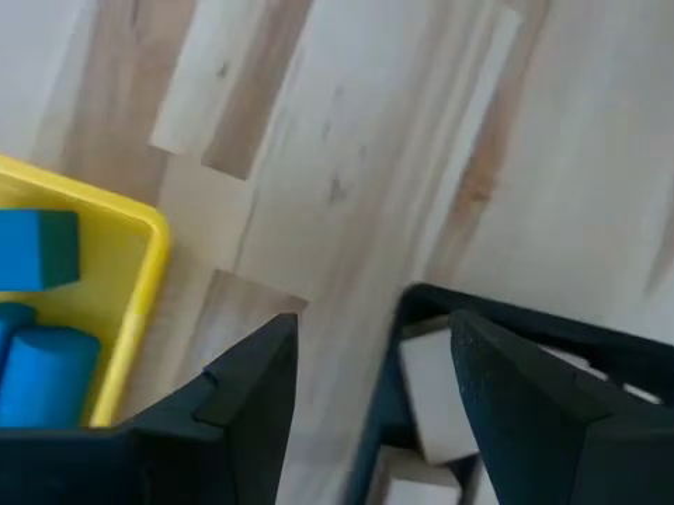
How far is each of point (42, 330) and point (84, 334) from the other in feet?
0.051

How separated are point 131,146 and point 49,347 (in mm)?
86

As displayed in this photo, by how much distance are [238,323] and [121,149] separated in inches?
3.51

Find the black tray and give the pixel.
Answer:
(546,337)

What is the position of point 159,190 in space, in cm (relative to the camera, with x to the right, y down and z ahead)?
(-7.6, -2.7, 19.5)

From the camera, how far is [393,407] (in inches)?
8.07

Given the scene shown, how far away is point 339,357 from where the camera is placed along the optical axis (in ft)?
0.676

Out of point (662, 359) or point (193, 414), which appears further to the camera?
point (662, 359)

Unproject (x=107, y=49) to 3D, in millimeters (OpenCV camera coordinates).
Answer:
(-96, -84, 189)

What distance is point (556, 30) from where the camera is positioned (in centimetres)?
20.2

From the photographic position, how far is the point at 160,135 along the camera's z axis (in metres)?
0.193

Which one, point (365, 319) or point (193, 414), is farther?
point (365, 319)

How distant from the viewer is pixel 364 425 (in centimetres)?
20.8

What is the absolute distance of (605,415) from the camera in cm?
6.0

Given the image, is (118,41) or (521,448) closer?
(521,448)

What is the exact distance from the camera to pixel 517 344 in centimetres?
8.6

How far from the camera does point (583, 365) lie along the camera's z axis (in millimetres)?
195

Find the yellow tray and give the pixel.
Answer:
[141,226]

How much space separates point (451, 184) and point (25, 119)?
0.183 m
